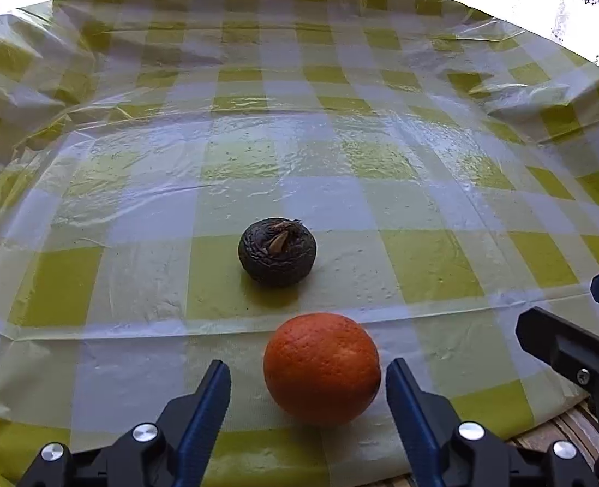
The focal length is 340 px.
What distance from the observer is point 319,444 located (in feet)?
0.390

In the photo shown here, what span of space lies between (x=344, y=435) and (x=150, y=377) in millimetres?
89

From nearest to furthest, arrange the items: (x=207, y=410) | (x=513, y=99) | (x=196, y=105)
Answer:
(x=207, y=410)
(x=196, y=105)
(x=513, y=99)

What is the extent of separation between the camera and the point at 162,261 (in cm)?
17.8

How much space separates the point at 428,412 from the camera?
7.6cm

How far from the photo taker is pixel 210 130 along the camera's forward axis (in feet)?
0.928

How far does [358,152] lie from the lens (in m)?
0.274

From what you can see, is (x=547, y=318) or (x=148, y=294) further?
(x=148, y=294)

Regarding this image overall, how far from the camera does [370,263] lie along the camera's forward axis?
0.621ft

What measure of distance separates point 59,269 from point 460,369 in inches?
9.21

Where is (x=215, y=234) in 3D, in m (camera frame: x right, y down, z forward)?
(-0.050, -0.006, 0.194)

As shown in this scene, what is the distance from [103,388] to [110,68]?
44.5 centimetres

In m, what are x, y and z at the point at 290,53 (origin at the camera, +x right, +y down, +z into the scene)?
(-0.015, -0.280, 0.438)

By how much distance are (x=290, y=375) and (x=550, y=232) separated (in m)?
0.267

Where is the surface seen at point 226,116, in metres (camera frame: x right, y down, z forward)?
(-0.070, -0.123, 0.303)

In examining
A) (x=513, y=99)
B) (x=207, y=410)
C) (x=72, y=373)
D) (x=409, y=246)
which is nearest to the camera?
(x=207, y=410)

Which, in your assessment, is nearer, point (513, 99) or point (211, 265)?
point (211, 265)

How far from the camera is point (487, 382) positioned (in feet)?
0.466

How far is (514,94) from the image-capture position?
1.306 ft

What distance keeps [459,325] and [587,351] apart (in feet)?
0.291

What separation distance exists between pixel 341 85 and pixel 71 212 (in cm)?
34.2

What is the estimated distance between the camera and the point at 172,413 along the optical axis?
0.076 m
